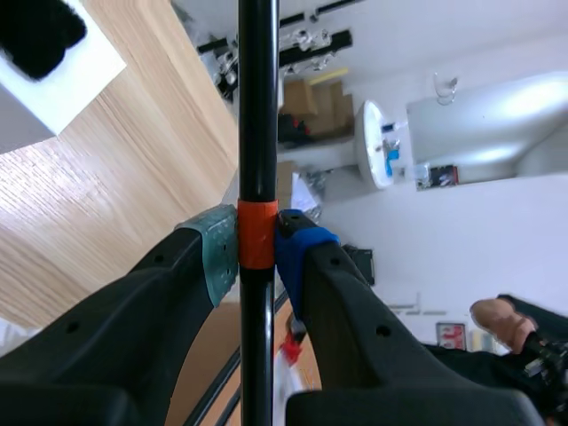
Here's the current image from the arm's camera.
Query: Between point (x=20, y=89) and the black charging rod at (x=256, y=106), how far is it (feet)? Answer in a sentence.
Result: I'd say 0.8 feet.
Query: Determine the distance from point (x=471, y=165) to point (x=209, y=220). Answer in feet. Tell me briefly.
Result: Best guess: 7.9 feet.
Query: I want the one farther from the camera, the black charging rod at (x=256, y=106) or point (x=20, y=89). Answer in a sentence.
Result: Point (x=20, y=89) is further.
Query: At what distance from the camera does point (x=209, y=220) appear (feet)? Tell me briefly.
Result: Roughly 0.3 feet.
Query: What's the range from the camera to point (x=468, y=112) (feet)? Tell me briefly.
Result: Roughly 6.6 feet from the viewpoint.
